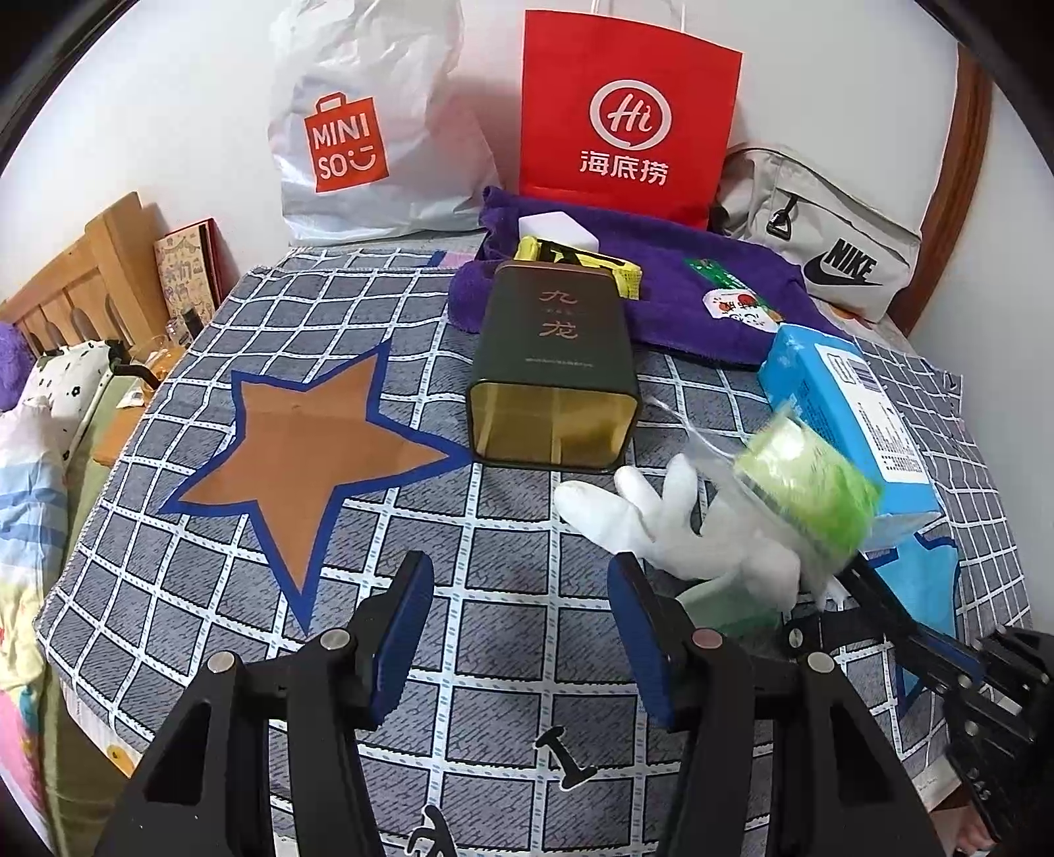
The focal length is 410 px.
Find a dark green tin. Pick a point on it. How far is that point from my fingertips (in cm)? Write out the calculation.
Where the fingertips would meet: pixel (519, 563), depth ≈ 13.1 cm
Dark green tin: pixel (553, 356), depth ≈ 18.0 cm
Forward = object depth − fingertip depth = 18.0 − 13.1 = 4.9 cm
Right of the fingertips ≈ 1.5 cm
Down from the fingertips ≈ -8.1 cm
Total distance = √(forward² + right² + down²) = √(4.9² + 1.5² + (-8.1)²) = 9.6 cm
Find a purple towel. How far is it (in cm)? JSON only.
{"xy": [685, 290], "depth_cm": 34.2}
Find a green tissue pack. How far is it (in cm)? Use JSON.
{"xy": [807, 488], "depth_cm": 14.4}
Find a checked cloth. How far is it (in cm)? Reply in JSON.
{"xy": [394, 309], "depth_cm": 29.9}
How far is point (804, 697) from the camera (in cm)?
5.3
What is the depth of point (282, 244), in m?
0.53
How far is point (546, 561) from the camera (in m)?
0.18
